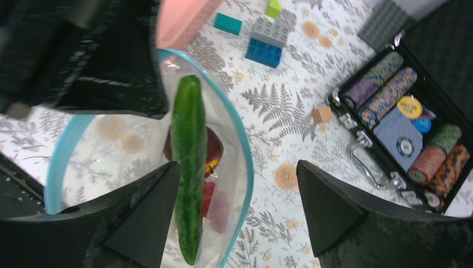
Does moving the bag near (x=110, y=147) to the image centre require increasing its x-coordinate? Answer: Yes
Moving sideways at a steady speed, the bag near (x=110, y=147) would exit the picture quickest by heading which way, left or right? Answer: Left
